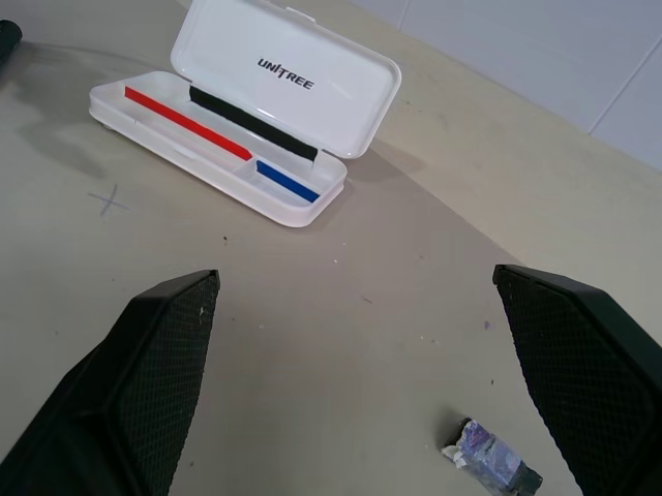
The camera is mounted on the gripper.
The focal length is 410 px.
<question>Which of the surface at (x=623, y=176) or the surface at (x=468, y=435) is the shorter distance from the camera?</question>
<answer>surface at (x=468, y=435)</answer>
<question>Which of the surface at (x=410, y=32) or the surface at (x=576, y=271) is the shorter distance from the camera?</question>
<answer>surface at (x=576, y=271)</answer>
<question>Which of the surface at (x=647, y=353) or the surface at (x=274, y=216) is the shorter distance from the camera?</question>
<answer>surface at (x=647, y=353)</answer>
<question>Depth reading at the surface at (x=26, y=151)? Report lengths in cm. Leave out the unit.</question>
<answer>27.5</answer>
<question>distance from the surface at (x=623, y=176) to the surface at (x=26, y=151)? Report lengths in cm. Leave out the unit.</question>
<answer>59.8</answer>
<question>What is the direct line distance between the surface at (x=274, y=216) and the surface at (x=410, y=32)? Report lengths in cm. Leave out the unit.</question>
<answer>57.3</answer>
